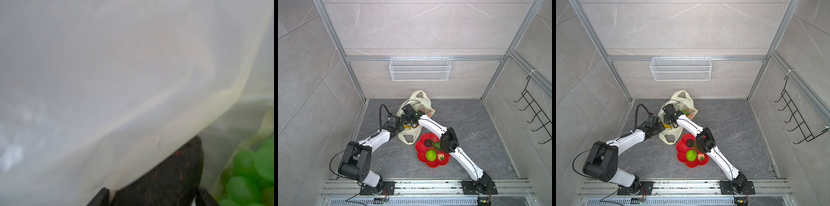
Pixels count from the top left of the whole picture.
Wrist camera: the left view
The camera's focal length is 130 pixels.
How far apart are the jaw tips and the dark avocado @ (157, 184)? About 0.028 m straight-line.
